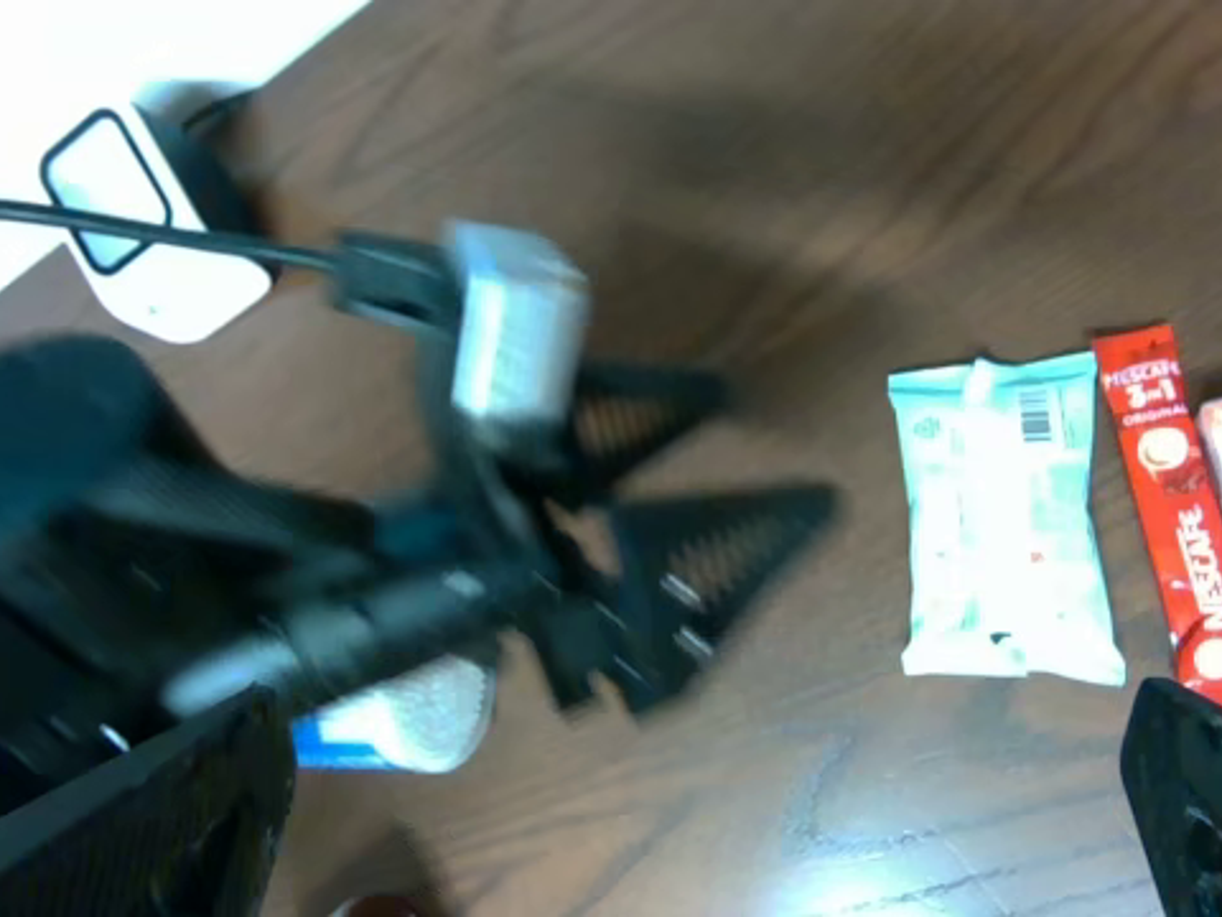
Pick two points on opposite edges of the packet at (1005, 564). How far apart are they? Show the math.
Physical size ≈ 13.5 cm
Opposite edges: (991, 362), (1014, 677)
Size in pixels = √((1014 - 991)² + (677 - 362)²) = 316 px
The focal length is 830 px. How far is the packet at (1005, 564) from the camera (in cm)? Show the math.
Depth = focal length · physical size / size in pixels = 830 · 13.5 / 316 = 35.5 cm
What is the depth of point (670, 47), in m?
0.454
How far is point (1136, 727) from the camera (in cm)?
9.3
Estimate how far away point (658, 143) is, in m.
0.448
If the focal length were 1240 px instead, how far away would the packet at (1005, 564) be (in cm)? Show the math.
Depth = focal length · physical size / size in pixels = 1240 · 13.5 / 316 = 53.0 cm
